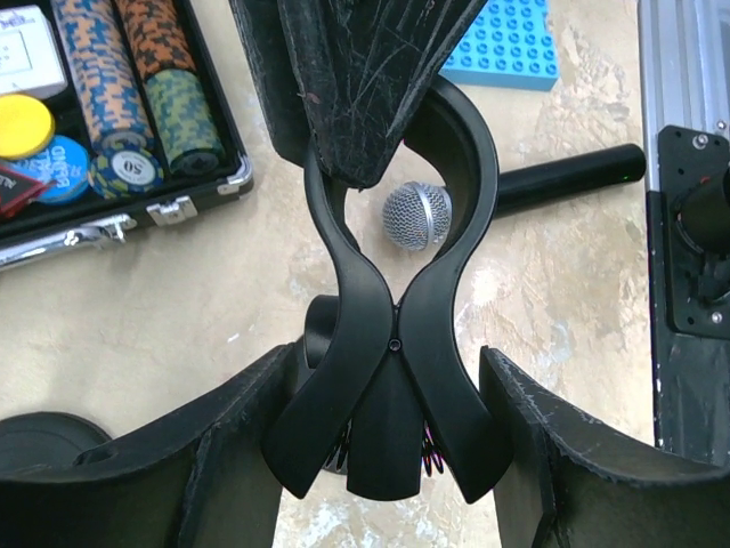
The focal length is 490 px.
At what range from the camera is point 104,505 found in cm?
5.5

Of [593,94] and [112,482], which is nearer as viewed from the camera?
[112,482]

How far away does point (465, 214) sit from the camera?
11.0 cm

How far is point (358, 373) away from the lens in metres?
0.102

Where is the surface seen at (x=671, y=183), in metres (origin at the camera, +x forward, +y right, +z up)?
(0.416, 0.277, 0.082)

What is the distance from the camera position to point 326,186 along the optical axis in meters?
0.109

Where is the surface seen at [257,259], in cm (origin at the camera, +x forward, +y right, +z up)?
(37.5, -7.9, 1.0)

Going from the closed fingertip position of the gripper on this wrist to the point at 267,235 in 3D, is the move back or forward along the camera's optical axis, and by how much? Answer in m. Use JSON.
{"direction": "forward", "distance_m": 0.233}

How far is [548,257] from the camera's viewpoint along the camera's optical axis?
394 millimetres

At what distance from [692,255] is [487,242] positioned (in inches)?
7.08

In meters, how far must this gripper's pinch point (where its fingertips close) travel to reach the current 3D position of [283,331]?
0.222

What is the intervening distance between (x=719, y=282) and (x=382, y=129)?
0.405 m

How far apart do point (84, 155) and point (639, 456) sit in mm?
403

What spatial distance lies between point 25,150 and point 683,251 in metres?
0.512

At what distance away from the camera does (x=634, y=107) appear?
452 millimetres

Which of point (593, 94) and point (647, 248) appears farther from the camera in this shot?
point (593, 94)

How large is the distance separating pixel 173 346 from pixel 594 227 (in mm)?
347

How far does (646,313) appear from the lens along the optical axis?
38.6 cm

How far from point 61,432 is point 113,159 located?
0.179 m

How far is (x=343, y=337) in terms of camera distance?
10.3 centimetres

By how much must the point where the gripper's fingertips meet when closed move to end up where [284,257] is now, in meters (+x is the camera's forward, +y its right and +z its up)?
(0.229, -0.067, 0.038)

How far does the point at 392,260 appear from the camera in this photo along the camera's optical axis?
0.381m

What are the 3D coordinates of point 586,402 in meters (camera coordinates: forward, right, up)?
(0.359, 0.170, -0.099)

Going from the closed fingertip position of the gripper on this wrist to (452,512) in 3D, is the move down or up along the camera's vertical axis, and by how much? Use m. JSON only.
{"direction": "down", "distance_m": 0.138}

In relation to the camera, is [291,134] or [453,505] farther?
[453,505]

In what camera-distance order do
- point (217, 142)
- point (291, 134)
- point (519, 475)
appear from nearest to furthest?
point (519, 475) → point (291, 134) → point (217, 142)

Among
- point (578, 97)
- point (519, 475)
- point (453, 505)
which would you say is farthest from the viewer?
point (578, 97)
